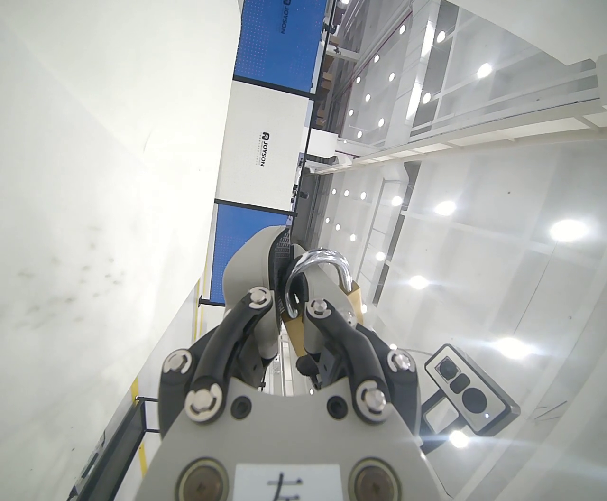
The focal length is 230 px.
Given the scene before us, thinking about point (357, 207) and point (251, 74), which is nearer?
point (251, 74)

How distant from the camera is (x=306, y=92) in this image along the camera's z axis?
242.7 centimetres

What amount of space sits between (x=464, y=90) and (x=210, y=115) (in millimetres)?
9479

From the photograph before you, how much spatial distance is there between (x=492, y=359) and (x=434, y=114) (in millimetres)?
7989

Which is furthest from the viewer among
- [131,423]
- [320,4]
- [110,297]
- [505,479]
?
[505,479]

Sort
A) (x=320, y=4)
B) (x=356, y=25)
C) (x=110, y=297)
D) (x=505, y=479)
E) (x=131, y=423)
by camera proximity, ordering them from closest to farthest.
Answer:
(x=110, y=297), (x=131, y=423), (x=320, y=4), (x=505, y=479), (x=356, y=25)

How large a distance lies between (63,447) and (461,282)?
8512 mm

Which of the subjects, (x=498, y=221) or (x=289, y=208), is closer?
(x=289, y=208)

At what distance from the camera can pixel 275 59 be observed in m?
2.284

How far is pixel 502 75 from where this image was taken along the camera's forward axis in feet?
18.137

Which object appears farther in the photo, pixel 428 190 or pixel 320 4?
pixel 428 190

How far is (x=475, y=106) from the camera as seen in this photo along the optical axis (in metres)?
6.260

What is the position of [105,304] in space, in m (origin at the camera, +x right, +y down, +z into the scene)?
(-0.168, 0.048, 0.194)

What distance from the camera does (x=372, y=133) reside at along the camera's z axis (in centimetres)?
940.1

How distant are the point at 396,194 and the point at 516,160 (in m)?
3.506

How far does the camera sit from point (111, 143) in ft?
0.537

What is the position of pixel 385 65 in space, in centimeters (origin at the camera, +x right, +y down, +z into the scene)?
(372.4, -762.6, 891.8)

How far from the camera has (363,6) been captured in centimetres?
899.8

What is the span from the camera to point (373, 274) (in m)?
8.836

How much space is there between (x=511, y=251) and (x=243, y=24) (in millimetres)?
7559

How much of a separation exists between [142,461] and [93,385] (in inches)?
125.24

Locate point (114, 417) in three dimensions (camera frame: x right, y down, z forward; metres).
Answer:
(-1.251, 1.157, 1.464)

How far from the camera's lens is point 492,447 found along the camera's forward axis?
5.479 metres
